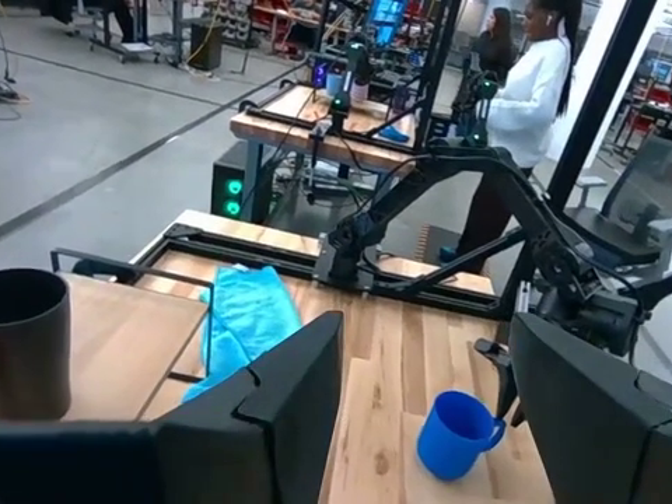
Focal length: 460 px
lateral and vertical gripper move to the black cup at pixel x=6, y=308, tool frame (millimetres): 333 to the left, 113 down
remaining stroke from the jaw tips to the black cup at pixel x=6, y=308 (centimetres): 24
